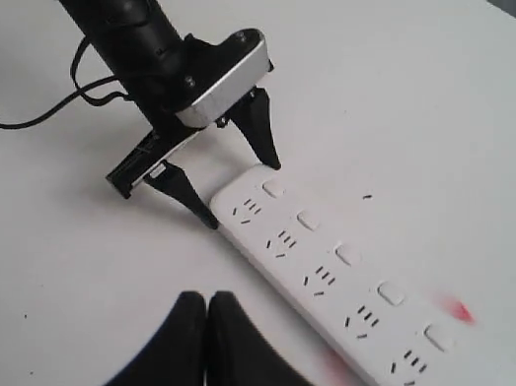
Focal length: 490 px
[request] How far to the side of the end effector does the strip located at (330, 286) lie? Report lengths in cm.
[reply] right 10.0 centimeters
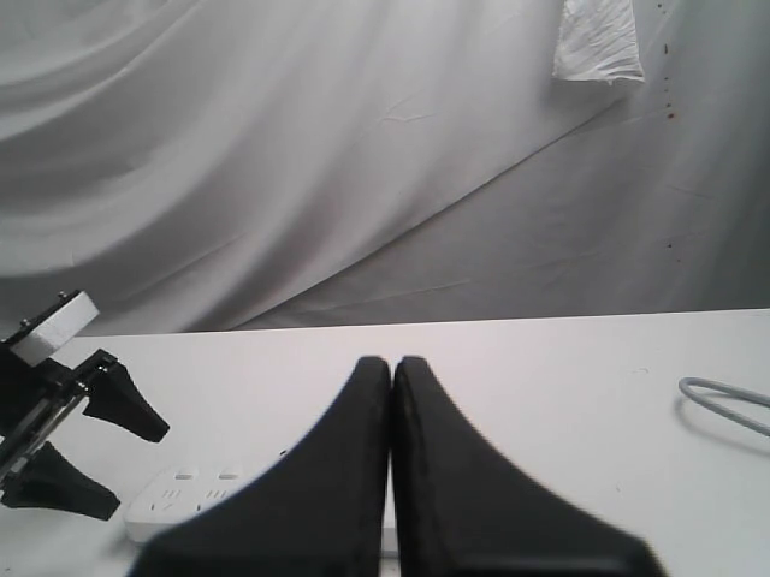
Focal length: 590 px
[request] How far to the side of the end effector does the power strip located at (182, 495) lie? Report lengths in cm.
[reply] left 15.9 centimeters
